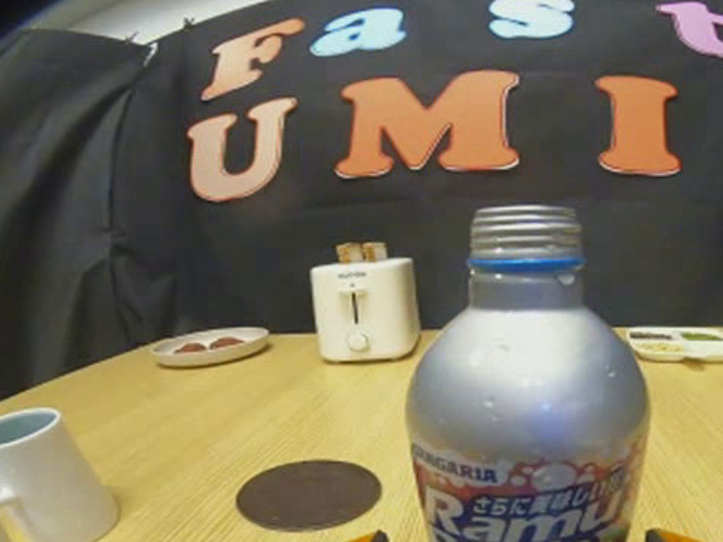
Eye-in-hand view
Along the viewing direction, how far away is the bottle @ x=526, y=413 (centimetres)?
9.4

Which is at less depth: pixel x=616, y=46 or the oblong tray @ x=683, y=343?
oblong tray @ x=683, y=343

Estimate the real-world distance between pixel x=331, y=504 and the oblong tray @ x=683, y=343. Report lengths in centimetres.
48.3

Pick the farther one: pixel x=189, y=438 or pixel x=331, y=504.
pixel x=189, y=438

How long would a straight line from the bottle @ x=526, y=413 to pixel x=210, y=278 be (centimetres)?
92.4

Compute the depth of pixel x=210, y=278 in camera coordinates. Report lengths in centimetres.
95.2

How far apart, point to point, are pixel x=118, y=349 and pixel x=189, y=438 (centimetres)?
56.2

How far away from the viewer does pixel x=665, y=265 sit (centimetres)?
69.4

